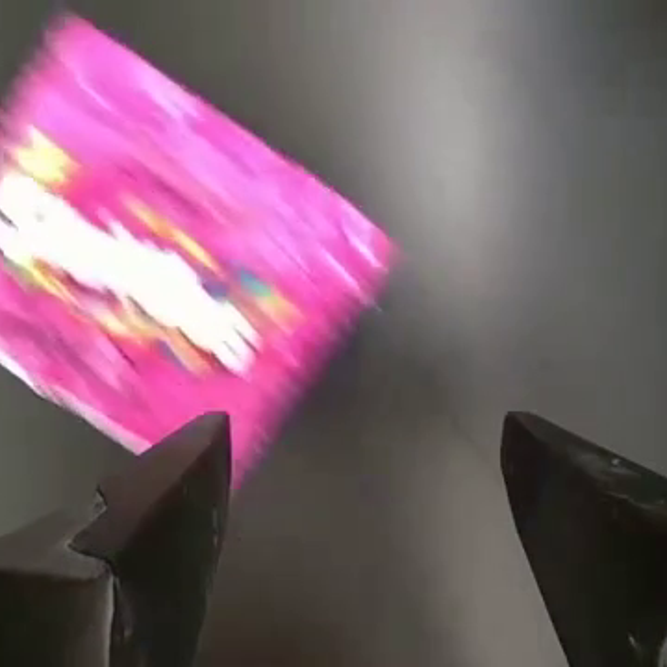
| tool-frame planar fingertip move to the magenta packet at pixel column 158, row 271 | Left 4.3 cm / up 2.3 cm |
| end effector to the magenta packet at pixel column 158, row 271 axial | 3.0 cm |
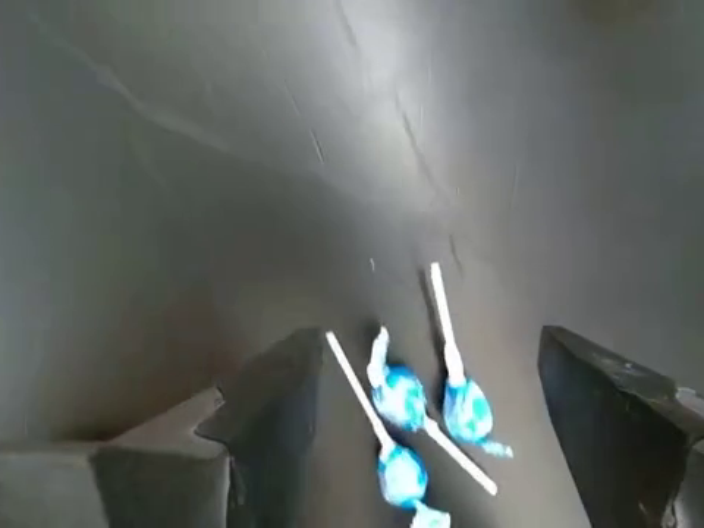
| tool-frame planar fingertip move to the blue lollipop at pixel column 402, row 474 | Left 0.4 cm / down 9.3 cm |
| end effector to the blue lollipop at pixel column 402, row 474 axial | 5.8 cm |
